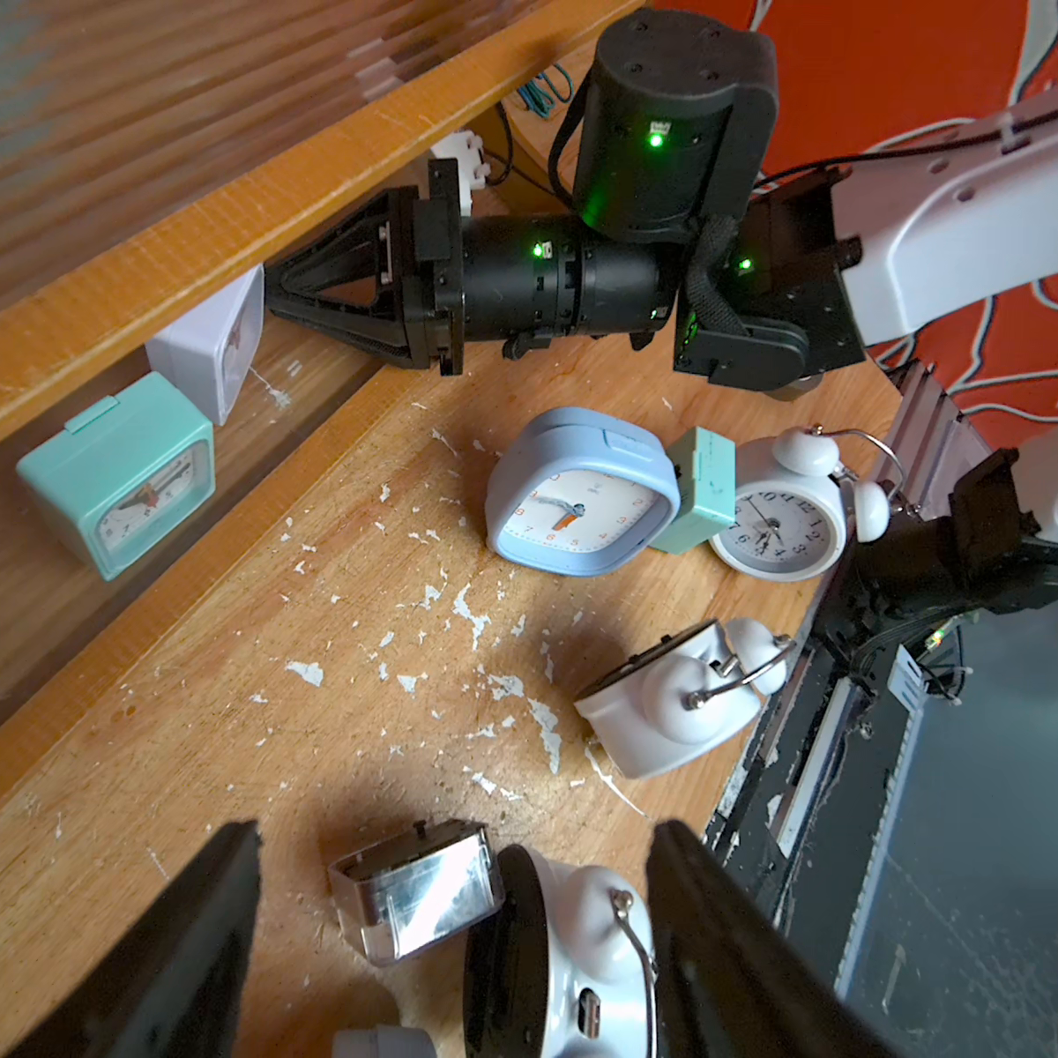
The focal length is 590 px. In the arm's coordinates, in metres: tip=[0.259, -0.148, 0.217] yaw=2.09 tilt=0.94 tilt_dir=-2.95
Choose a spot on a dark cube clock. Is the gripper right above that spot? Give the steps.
Dark cube clock: pixel (413, 889)
Going straight down, the gripper lands at: (267, 806)
Error right in the image ~ 0.049 m
Error up in the image ~ -0.026 m
Image right, in the arm's axes = (cos(yaw), sin(yaw)) = (cos(2.09), sin(2.09)) = (-0.496, 0.868)
Image up, in the arm's axes = (-sin(yaw), cos(yaw)) = (-0.868, -0.496)
Move = error right * image right + error up * image up = 0.049 * (-0.496, 0.868) + (-0.026) * (-0.868, -0.496) = (-0.002, 0.055) m
Target = tip + move = (0.259, -0.148) + (-0.002, 0.055) = (0.257, -0.093) m
Length of the move = sqrt((-0.002)**2 + 0.055**2) = 0.055 m
Lined up (within 0.02 m)? 0.055 >= 0.02, so no
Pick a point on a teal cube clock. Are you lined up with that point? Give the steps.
Teal cube clock: pixel (126, 476)
Going straight down, the gripper lands at: (267, 806)
Error right in the image ~ -0.070 m
Error up in the image ~ 0.102 m
Image right, in the arm's axes = (cos(yaw), sin(yaw)) = (cos(2.09), sin(2.09)) = (-0.496, 0.868)
Image up, in the arm's axes = (-sin(yaw), cos(yaw)) = (-0.868, -0.496)
Move = error right * image right + error up * image up = -0.070 * (-0.496, 0.868) + 0.102 * (-0.868, -0.496) = (-0.054, -0.111) m
Target = tip + move = (0.259, -0.148) + (-0.054, -0.111) = (0.205, -0.259) m
Length of the move = sqrt((-0.054)**2 + (-0.111)**2) = 0.123 m
Lined up (within 0.02 m)? 0.123 >= 0.02, so no
